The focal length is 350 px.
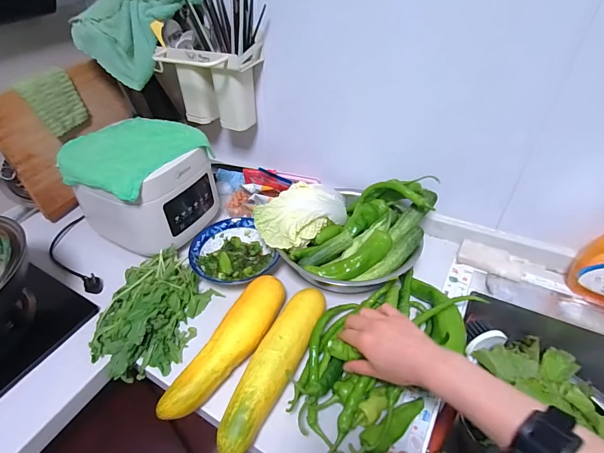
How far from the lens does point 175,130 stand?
0.68 metres

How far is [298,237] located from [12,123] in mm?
624

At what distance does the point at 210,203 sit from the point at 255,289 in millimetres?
251

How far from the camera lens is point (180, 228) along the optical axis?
66.7 centimetres

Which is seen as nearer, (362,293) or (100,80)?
(362,293)

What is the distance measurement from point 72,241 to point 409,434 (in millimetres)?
753

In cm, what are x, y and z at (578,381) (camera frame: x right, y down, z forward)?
(42.0, 24.0, 59.7)

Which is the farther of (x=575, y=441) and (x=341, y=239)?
(x=341, y=239)

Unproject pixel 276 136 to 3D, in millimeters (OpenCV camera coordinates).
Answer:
(-63, -206, 816)

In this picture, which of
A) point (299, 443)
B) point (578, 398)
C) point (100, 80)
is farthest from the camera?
point (100, 80)

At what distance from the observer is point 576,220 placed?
65.0 cm

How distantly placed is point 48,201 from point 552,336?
1.03 m

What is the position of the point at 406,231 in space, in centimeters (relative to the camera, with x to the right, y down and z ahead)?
(17.6, 0.9, 63.8)

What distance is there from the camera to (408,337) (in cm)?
42.8

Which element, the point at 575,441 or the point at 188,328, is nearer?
the point at 575,441

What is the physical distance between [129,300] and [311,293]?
32.0 cm

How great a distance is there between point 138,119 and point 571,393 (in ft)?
2.93

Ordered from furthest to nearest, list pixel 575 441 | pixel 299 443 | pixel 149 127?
1. pixel 149 127
2. pixel 299 443
3. pixel 575 441

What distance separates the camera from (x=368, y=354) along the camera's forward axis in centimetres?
44.0

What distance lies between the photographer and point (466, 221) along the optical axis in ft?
2.38

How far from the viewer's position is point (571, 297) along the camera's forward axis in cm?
64.4

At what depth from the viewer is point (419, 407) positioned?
1.573 feet

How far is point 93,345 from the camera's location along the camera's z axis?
0.53m
